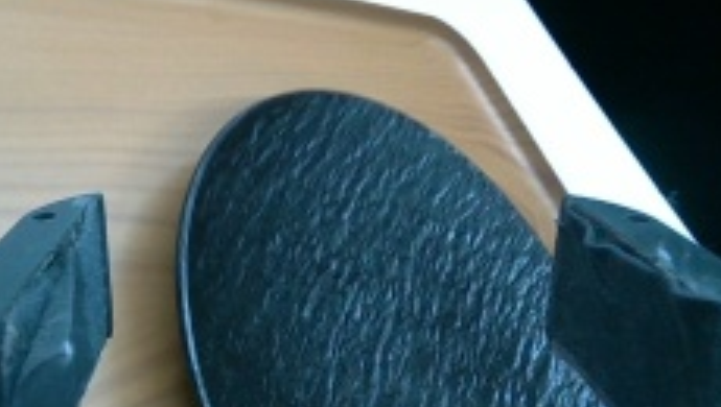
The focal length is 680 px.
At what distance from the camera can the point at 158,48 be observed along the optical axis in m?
0.259

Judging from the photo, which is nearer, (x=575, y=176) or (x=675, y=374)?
(x=675, y=374)

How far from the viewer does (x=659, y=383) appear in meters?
0.083

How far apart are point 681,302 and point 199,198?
146 millimetres

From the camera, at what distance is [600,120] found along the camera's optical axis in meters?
0.587

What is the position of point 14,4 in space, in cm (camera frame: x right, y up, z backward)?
(-11.9, 6.8, -21.9)

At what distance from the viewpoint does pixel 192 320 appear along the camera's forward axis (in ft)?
0.590

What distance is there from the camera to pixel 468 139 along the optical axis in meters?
0.397

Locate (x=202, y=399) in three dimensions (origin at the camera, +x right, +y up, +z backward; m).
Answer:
(-0.040, -0.050, -0.170)

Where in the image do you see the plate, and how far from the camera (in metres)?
[396, 333], 0.250 metres

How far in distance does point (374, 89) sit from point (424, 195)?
8.5cm

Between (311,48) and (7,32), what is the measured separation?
157mm

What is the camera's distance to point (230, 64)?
285 mm

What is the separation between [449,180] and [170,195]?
0.436 ft

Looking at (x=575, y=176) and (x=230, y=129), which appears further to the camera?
(x=575, y=176)

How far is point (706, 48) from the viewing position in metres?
0.861

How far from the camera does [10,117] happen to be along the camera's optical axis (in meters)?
0.196

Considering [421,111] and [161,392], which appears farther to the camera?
[421,111]
